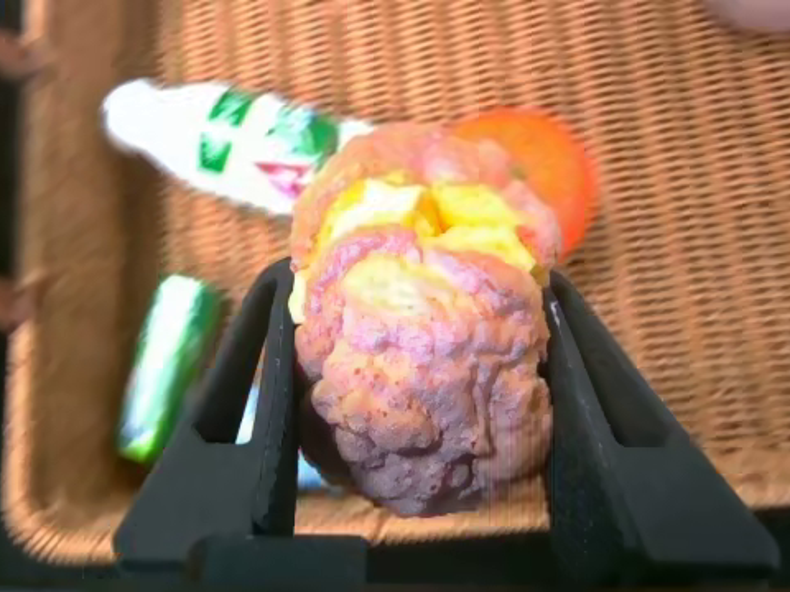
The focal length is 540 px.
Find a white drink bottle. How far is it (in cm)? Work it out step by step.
Location: (244, 142)
Opposite edges: (214, 193), (245, 92)
Size in the image = sqrt((245 - 214)^2 + (193 - 92)^2) = 106 px
True size: about 4.6 cm
Distance from the camera = focal length * true size / size in the image = 540 * 4.6 / 106 = 23.4 cm
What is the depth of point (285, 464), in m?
0.093
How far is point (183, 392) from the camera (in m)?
0.242
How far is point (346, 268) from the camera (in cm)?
10.4
